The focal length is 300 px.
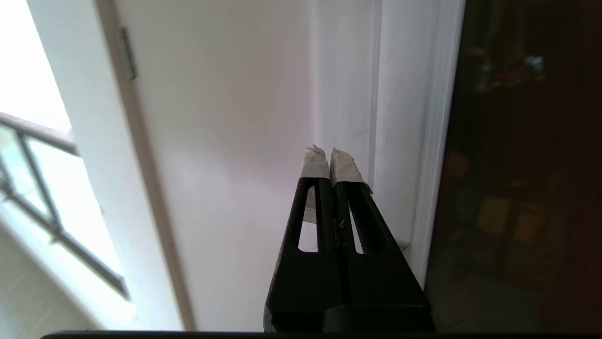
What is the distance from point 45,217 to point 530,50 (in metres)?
2.68

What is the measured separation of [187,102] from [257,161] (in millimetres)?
197

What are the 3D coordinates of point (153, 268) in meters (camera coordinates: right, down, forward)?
(-0.464, 0.311, 0.952)

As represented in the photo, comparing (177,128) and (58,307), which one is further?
(58,307)

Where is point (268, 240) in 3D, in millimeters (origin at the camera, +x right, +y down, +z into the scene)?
(-66, 142, 609)

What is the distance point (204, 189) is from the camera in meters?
0.68

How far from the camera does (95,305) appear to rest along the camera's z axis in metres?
1.66

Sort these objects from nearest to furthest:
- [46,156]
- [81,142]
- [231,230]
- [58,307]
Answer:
[231,230] → [81,142] → [46,156] → [58,307]

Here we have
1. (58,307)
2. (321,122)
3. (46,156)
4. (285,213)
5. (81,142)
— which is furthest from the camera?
(58,307)

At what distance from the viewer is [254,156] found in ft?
1.79

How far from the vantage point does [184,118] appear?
24.77 inches

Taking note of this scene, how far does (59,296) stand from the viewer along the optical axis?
2.12 metres

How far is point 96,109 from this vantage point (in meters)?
0.80

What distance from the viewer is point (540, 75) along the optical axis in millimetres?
269

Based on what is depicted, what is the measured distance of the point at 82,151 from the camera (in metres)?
0.97

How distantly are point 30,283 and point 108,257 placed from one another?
4.564 feet

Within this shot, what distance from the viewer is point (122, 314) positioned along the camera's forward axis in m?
1.39

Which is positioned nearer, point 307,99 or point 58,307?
point 307,99

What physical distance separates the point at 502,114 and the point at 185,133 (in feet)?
1.86

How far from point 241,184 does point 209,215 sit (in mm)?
169

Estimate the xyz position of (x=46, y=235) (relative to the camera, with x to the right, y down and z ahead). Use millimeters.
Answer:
(-1580, 410, 1877)

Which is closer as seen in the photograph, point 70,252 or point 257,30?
point 257,30

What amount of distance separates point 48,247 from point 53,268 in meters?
0.24
